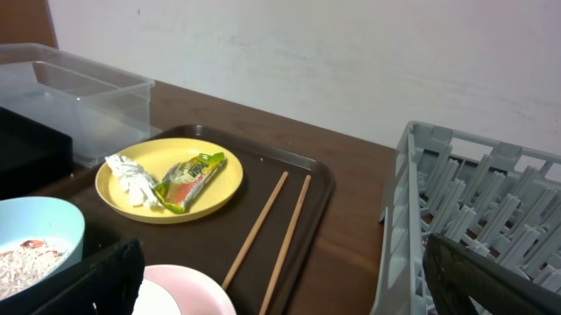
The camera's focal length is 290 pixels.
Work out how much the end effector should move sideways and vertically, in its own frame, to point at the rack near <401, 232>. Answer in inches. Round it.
4 inches to the right, then 4 inches down
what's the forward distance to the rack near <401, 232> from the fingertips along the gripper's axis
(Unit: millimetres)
132 millimetres
